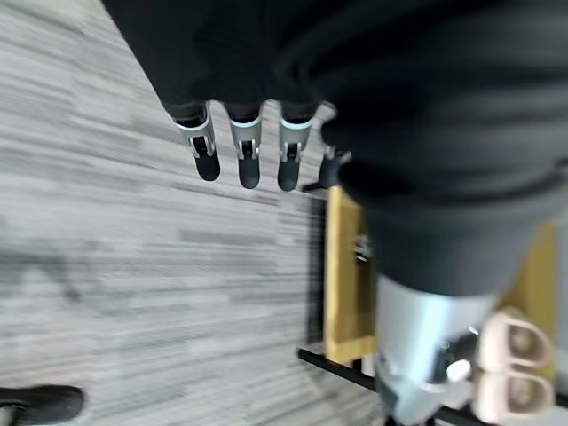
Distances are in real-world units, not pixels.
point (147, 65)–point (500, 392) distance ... 77.1 cm
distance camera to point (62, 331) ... 51.6 cm
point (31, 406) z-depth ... 47.9 cm
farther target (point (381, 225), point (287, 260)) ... Point (287, 260)
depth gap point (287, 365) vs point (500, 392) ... 28.7 cm
